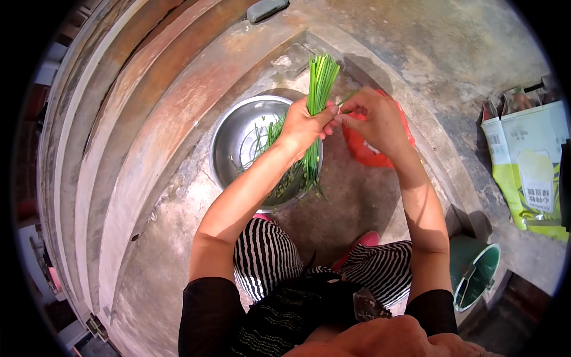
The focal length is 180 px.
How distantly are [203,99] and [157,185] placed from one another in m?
0.41

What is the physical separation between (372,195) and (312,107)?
1.593 feet

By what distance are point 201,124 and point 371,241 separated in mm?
765

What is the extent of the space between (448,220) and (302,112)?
32.73 inches

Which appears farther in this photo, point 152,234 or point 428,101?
point 152,234

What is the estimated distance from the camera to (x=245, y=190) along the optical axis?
0.27 meters

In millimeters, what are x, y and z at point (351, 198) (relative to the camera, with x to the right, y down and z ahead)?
(205, 43, 649)

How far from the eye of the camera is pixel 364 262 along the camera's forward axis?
405mm

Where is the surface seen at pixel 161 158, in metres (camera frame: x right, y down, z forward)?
(-0.522, -0.108, 0.568)

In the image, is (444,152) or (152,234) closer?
(444,152)

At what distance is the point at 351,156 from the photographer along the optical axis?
63.4 cm

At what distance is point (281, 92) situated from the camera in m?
0.63

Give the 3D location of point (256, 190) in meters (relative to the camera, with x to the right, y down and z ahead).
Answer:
(-0.058, 0.007, 0.272)

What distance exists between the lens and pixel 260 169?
10.41 inches

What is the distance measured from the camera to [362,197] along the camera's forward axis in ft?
2.12

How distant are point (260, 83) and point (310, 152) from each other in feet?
1.60

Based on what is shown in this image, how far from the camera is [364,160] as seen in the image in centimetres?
57.4

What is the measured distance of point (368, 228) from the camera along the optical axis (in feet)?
2.16

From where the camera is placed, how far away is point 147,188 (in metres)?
0.59

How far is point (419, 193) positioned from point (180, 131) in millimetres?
723

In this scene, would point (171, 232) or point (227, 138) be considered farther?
point (171, 232)
